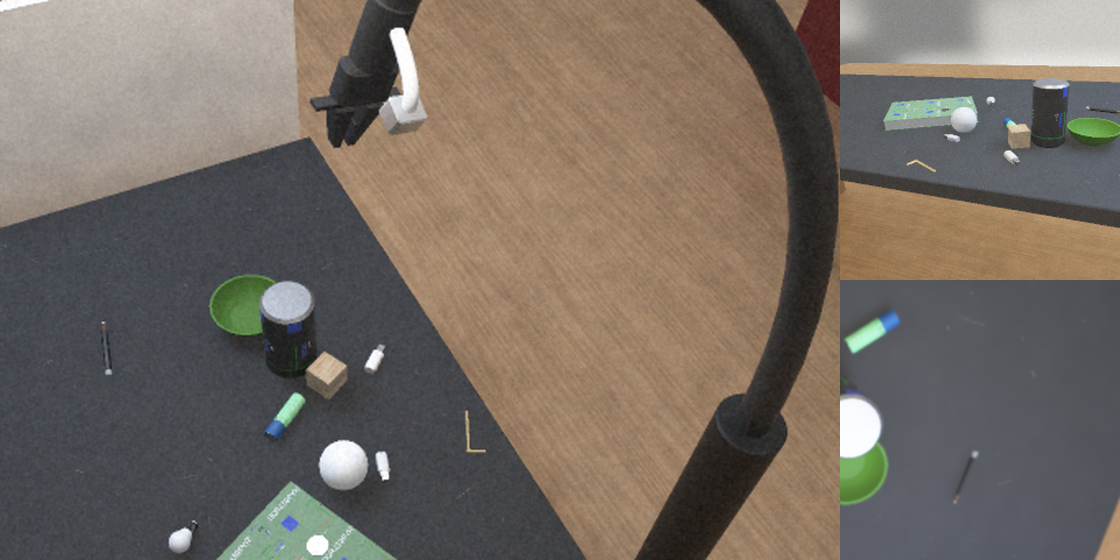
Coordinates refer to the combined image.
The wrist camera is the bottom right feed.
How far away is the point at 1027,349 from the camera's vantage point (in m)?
0.563

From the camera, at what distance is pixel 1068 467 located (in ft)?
2.211

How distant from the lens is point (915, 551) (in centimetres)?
57.7

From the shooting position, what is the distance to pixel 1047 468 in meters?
0.653

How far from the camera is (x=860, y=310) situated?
1.415ft
